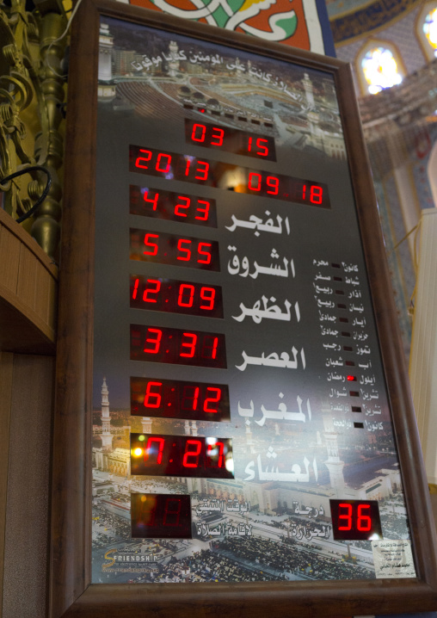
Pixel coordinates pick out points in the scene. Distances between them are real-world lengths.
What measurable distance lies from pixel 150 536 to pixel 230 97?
1562 millimetres

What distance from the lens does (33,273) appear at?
1.75 meters

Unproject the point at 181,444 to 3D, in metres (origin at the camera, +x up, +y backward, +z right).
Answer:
(-0.35, -1.81, -0.10)

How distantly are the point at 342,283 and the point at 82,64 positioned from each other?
111cm

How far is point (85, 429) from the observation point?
171 cm

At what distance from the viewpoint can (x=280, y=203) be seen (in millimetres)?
2348

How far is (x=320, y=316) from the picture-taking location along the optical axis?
2180mm

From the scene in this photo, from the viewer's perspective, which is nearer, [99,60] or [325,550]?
[325,550]

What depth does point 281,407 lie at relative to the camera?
1.97 m

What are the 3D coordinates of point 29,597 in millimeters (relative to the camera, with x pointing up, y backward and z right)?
(-668, -1605, -437)

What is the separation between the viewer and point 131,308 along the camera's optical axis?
193 centimetres

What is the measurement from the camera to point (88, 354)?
1.79 m

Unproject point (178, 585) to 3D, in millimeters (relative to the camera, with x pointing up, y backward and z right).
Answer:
(-651, -1632, -94)

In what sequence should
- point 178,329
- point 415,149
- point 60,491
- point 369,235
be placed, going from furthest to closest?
point 415,149
point 369,235
point 178,329
point 60,491

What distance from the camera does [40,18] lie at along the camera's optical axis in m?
2.58

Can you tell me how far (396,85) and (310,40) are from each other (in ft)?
15.2

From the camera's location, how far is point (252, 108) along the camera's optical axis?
8.27 ft

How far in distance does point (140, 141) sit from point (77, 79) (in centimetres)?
28

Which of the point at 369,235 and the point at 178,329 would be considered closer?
the point at 178,329

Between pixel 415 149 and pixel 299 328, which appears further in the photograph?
pixel 415 149

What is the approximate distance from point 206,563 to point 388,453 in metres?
0.67

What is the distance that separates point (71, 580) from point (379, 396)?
1065mm

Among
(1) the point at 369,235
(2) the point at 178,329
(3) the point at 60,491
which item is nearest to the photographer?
(3) the point at 60,491
